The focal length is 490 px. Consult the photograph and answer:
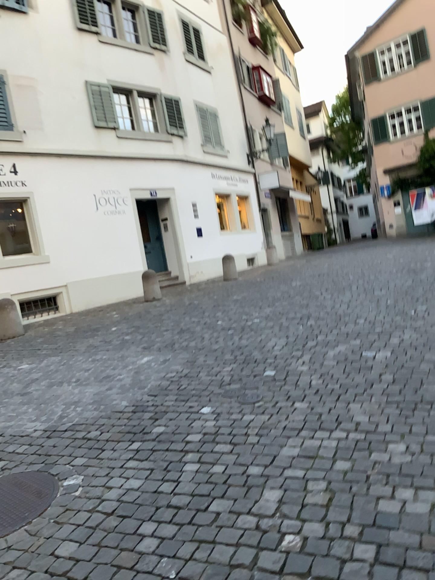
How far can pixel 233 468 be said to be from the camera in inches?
106

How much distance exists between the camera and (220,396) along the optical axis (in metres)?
3.81

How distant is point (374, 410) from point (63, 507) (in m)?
1.94

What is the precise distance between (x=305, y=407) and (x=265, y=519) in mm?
1193

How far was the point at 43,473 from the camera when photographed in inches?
121

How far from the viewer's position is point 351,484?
7.77 ft

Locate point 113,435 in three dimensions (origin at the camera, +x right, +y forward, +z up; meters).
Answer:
(-0.73, 3.45, -1.08)

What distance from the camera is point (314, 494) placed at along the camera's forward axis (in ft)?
7.69

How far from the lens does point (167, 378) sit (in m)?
4.47

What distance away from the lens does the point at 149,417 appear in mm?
3658

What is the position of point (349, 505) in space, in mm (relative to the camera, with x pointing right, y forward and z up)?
(603, 2213, -1009)

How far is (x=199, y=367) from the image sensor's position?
15.1 ft

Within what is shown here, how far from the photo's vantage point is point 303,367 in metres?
4.00

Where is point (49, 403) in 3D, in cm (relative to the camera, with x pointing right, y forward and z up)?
(-148, 431, -106)

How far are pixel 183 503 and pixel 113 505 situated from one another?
392 mm

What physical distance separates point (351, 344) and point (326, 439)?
5.10ft
